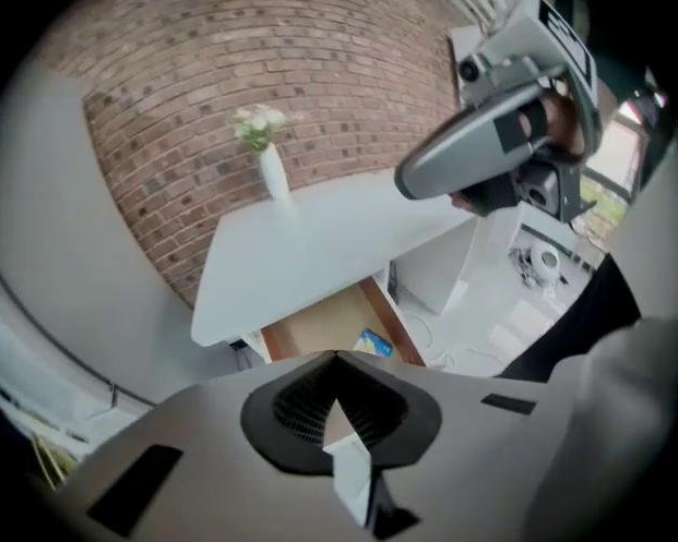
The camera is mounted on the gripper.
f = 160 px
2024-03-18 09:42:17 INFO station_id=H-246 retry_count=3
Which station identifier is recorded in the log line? The recorded station identifier is H-246.
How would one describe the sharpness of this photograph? Somewhat soft and blurry
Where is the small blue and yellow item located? Inside the open drawer
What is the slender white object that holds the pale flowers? It is a vase.
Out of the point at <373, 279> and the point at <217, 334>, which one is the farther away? the point at <373, 279>
